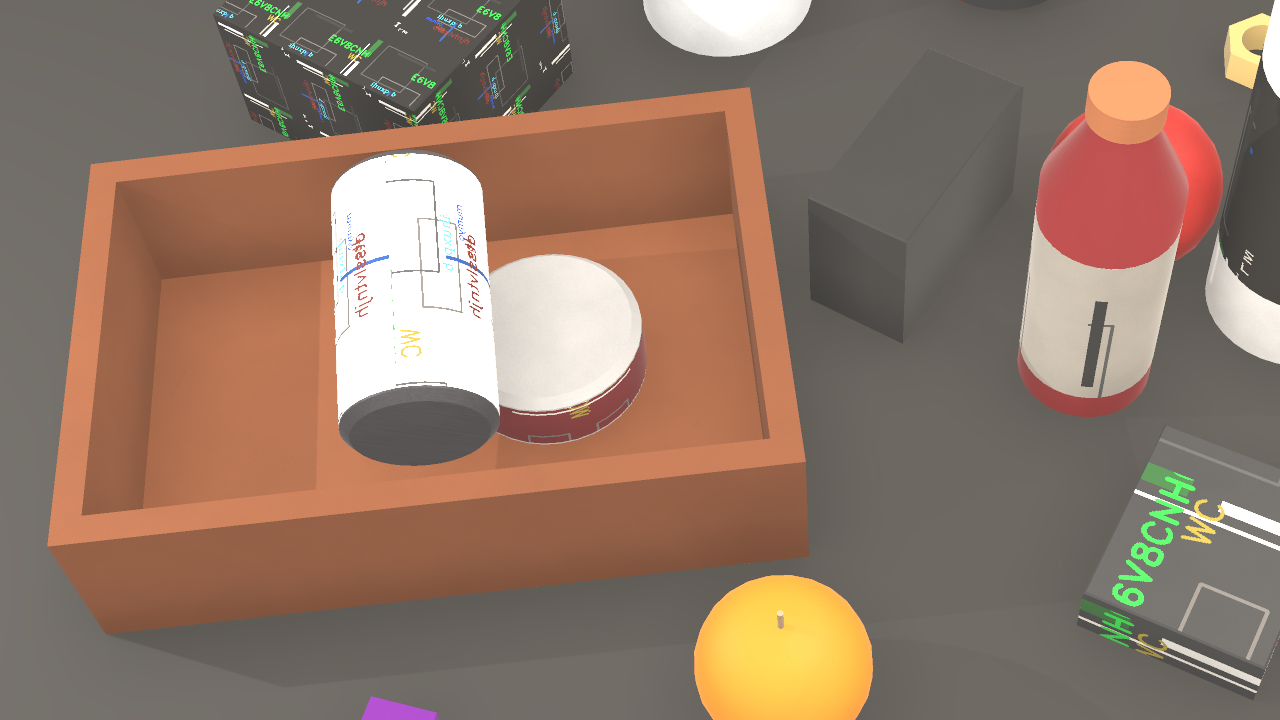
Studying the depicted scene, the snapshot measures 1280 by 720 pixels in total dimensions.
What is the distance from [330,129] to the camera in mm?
952

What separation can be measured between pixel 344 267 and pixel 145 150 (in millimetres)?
225

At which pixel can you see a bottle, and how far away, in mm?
(1103, 247), 757 mm

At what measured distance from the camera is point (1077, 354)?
81.7cm

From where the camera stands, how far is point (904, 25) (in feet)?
3.27

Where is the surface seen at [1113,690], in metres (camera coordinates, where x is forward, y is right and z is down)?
(0.778, 0.188, 0.131)

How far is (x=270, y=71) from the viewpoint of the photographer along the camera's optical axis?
944 mm

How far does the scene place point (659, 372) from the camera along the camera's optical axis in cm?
88.2

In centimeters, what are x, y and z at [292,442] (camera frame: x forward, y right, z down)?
(87.7, -15.6, 3.7)

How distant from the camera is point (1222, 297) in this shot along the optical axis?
2.818 ft

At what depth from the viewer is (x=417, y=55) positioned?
90.7cm

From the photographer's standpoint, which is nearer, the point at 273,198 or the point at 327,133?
the point at 273,198

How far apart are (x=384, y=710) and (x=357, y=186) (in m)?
0.22

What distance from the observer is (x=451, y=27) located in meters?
0.92

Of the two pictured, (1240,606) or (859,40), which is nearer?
(1240,606)

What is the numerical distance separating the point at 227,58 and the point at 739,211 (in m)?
0.33

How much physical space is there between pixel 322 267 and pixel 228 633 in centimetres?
19.3

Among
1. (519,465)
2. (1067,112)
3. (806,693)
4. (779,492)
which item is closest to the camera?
(806,693)
